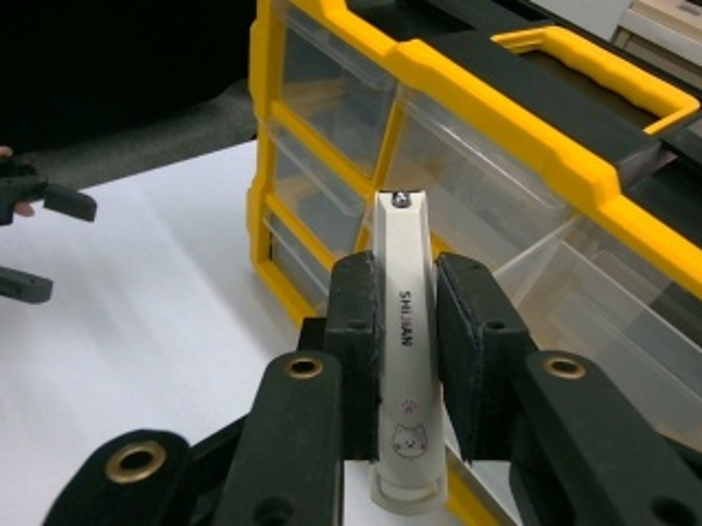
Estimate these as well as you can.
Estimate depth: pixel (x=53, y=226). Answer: 52.5 cm
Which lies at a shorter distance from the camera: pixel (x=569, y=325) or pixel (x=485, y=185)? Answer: pixel (x=569, y=325)
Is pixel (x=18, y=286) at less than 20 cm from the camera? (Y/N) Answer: N
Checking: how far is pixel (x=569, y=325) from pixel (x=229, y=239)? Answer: 42.2 cm
